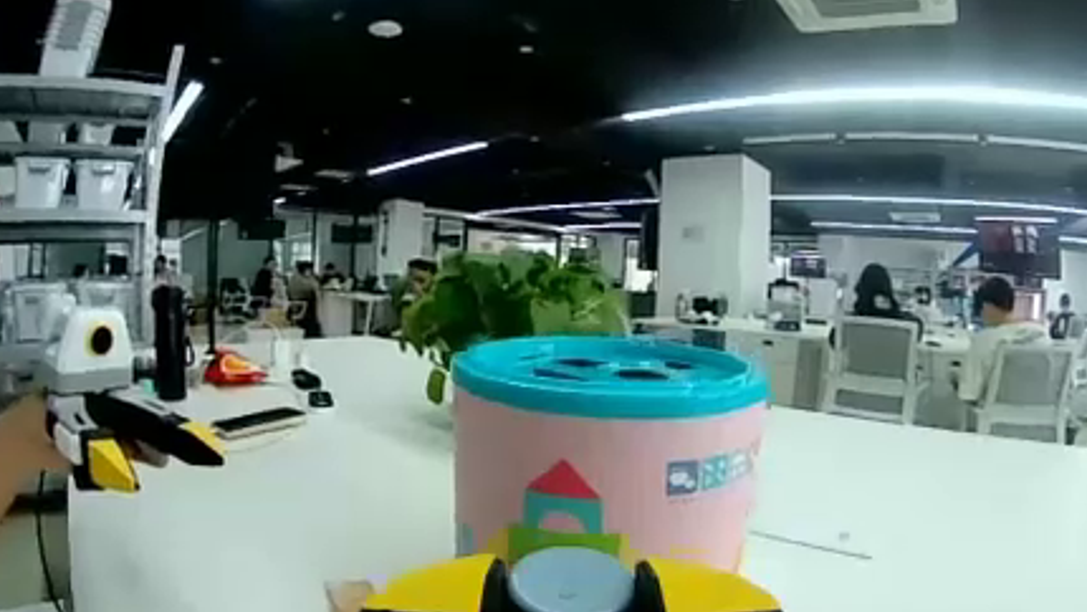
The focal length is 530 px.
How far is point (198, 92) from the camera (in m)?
3.563
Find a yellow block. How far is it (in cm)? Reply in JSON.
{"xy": [696, 590], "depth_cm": 8.9}
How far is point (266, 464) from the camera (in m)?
0.616
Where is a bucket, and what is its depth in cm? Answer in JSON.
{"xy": [613, 443], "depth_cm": 24.7}
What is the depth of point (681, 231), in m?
5.532
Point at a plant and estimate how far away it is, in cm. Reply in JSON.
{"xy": [516, 292], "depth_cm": 77.1}
